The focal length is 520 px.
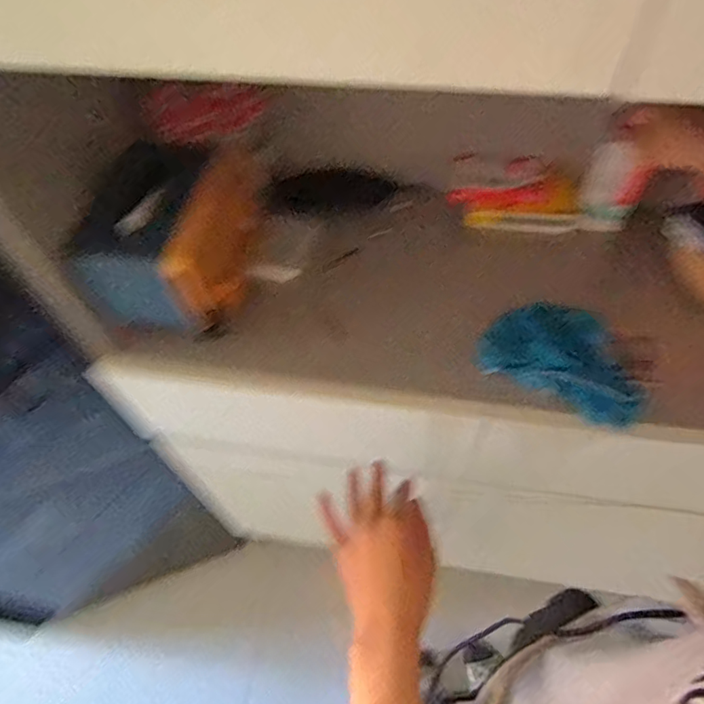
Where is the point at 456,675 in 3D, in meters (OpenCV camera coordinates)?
(0.217, 0.671, 1.074)

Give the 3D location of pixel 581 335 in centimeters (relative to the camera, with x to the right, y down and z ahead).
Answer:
(25.0, -1.8, 56.4)

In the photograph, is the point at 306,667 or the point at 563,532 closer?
the point at 563,532

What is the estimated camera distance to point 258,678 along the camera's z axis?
49.60 inches

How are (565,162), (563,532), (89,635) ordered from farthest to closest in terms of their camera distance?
(89,635) > (563,532) > (565,162)

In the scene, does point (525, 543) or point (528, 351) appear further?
point (525, 543)

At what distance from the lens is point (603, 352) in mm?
561

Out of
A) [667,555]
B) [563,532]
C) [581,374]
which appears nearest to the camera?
[581,374]

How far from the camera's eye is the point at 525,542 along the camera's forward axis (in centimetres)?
108.4

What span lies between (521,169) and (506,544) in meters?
0.790

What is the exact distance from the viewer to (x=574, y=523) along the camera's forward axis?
1.048 m

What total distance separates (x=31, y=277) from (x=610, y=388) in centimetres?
58.9

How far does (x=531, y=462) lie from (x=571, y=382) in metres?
0.614

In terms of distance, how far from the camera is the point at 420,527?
1.460 ft

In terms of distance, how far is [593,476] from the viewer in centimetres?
103.5

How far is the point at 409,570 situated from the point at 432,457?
75.5 cm

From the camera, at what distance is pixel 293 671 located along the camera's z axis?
4.175 feet

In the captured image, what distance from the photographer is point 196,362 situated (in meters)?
0.616

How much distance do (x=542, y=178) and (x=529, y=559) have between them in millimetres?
792

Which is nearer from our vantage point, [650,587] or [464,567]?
[650,587]

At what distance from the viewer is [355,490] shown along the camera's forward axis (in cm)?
48.4

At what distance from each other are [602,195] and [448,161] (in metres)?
0.191

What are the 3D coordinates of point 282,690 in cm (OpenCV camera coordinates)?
(-16.7, 81.5, 124.7)
